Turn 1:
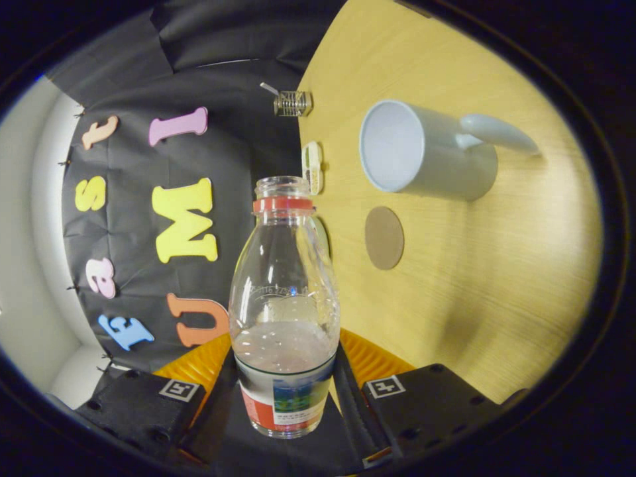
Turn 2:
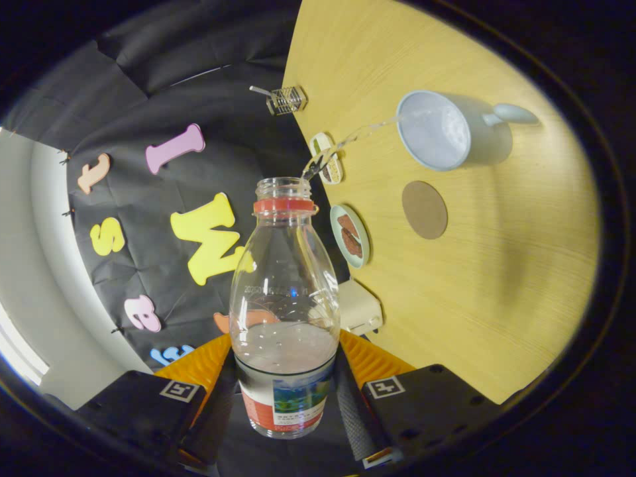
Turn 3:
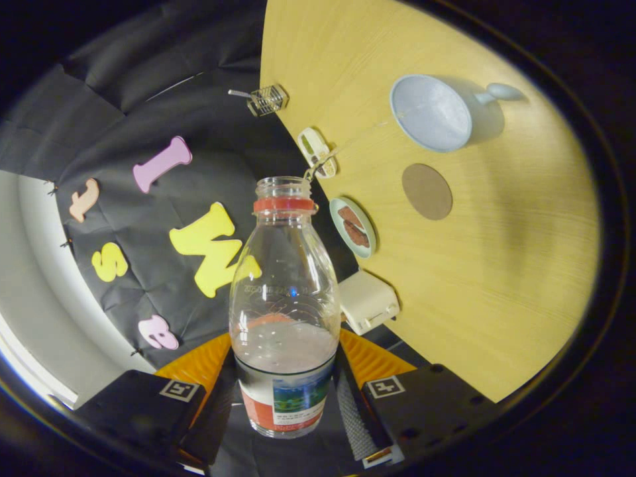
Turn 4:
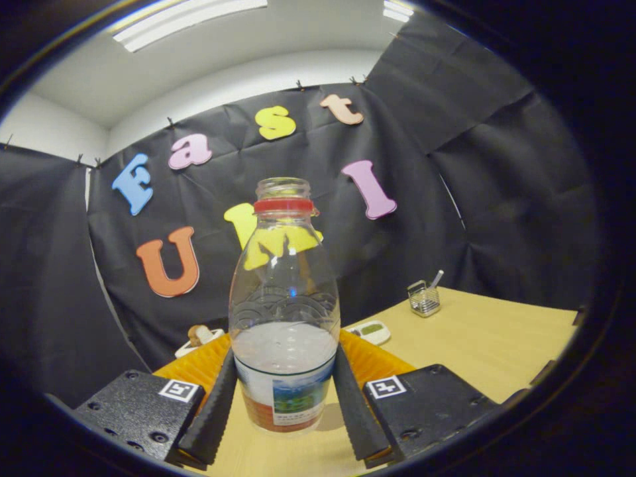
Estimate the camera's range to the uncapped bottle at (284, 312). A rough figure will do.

91 millimeters

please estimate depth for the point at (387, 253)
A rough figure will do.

882 millimeters

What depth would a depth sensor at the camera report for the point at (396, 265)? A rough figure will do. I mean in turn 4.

880 millimeters

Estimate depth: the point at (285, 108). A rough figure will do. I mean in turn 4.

971 millimeters

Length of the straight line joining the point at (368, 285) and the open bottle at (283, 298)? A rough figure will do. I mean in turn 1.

280 millimeters

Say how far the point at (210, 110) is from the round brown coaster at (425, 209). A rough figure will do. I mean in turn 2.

915 millimeters

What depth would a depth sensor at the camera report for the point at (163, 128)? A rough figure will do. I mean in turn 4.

856 millimeters

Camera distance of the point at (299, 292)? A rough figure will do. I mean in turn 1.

95 millimeters

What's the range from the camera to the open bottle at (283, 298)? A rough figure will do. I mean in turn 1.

92 millimeters

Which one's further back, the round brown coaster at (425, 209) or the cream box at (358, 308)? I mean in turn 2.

the cream box

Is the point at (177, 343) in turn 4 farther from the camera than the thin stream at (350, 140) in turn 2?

yes

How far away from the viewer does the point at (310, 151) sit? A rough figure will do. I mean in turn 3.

545 millimeters

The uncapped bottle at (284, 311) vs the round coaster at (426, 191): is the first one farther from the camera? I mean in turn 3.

no

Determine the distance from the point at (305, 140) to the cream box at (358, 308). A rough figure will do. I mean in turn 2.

693 millimeters

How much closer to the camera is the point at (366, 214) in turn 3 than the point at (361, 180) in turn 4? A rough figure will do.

400 millimeters

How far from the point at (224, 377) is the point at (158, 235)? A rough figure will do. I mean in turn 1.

897 millimeters

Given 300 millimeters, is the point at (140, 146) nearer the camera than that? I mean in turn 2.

no

